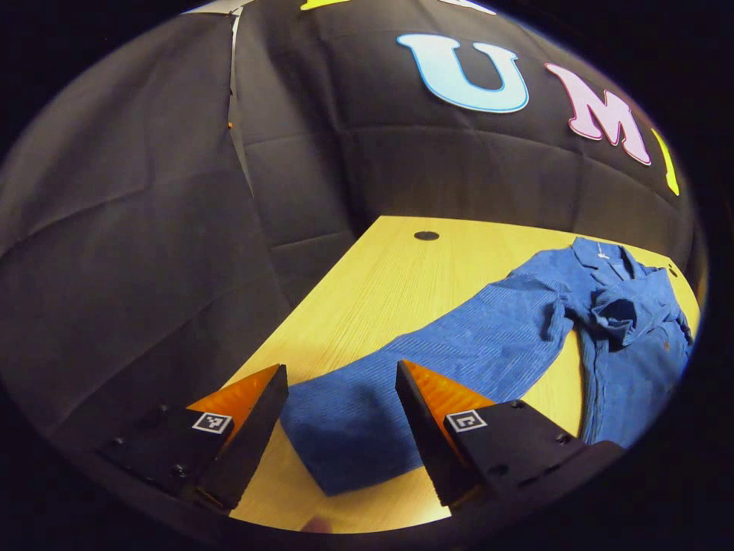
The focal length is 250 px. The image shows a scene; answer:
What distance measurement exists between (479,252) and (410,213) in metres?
0.285

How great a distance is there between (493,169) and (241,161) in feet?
2.197

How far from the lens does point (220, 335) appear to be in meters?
0.545

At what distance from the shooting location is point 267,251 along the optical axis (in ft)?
2.256

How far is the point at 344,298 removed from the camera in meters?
0.327

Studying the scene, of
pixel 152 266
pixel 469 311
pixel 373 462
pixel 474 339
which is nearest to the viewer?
pixel 373 462

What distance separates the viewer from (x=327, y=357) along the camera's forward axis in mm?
227

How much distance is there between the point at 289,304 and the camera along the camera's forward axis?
2.605 feet

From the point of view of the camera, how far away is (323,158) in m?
0.615

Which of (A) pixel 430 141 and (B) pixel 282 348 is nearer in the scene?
(B) pixel 282 348

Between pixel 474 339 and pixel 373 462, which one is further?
pixel 474 339

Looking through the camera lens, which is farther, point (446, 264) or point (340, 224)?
point (340, 224)

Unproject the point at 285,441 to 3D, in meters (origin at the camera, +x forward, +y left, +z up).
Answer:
(0.137, 0.057, -0.143)

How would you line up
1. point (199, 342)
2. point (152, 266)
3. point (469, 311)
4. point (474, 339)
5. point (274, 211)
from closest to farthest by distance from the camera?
point (474, 339) < point (469, 311) < point (152, 266) < point (199, 342) < point (274, 211)

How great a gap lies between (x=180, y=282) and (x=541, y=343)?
664mm

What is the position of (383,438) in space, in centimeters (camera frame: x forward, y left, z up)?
(13.9, -1.6, -13.2)

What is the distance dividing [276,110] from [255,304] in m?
0.648

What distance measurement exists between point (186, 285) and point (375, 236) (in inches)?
18.24

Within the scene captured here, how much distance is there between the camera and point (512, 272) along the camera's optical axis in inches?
12.66

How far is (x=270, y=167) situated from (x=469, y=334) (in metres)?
0.658

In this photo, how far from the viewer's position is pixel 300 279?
790 millimetres

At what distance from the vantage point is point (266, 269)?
692mm

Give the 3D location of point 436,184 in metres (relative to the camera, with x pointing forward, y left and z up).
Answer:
(0.586, -0.188, 0.268)
